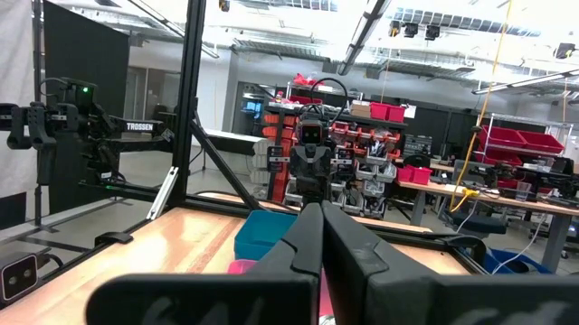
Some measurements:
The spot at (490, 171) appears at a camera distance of 2.51 metres.
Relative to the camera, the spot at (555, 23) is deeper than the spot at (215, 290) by 3.25 metres.
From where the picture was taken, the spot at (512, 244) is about 2.88 metres away.
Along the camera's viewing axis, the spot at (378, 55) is 4.38 metres out.
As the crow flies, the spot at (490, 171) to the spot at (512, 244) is 0.94 metres.
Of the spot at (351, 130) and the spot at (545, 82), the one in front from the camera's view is the spot at (351, 130).
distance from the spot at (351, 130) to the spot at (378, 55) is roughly 2.74 metres
